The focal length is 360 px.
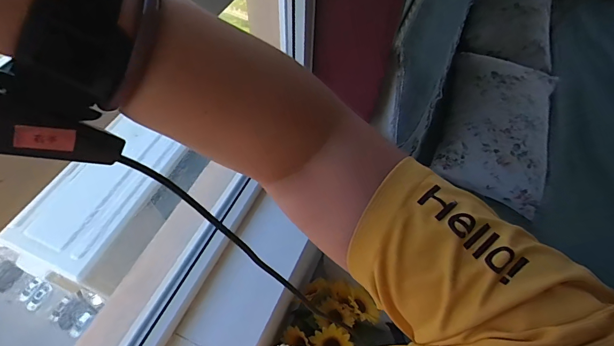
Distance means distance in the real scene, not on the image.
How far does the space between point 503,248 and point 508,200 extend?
1.099 m

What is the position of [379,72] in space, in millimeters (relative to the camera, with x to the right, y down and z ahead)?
(159, -220, 791)

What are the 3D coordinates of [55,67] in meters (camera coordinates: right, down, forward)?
(-0.104, -0.044, 0.149)

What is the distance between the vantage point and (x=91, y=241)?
2.493 ft

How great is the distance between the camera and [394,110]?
863 millimetres

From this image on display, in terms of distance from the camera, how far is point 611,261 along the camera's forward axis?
1111 millimetres

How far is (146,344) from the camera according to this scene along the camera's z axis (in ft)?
1.941

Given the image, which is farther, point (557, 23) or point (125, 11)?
point (557, 23)

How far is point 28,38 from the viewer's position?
0.141 meters

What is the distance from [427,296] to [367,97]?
0.691 m

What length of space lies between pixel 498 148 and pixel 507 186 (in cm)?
12.6

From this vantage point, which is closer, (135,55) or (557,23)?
(135,55)

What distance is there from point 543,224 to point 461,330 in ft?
3.988

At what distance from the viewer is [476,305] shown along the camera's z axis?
19.6cm

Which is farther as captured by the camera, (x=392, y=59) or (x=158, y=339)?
(x=392, y=59)

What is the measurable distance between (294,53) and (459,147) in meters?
0.721

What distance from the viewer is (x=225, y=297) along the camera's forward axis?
660mm

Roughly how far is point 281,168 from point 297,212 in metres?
0.035

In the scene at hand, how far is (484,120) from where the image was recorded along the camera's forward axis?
47.17 inches

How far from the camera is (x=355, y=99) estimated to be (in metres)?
0.865

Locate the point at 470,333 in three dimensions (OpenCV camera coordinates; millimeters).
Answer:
(92, 90, 201)

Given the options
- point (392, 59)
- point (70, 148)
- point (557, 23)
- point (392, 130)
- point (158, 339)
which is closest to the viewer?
point (70, 148)

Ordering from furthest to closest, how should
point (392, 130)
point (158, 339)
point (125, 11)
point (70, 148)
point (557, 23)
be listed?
point (557, 23) → point (392, 130) → point (158, 339) → point (70, 148) → point (125, 11)
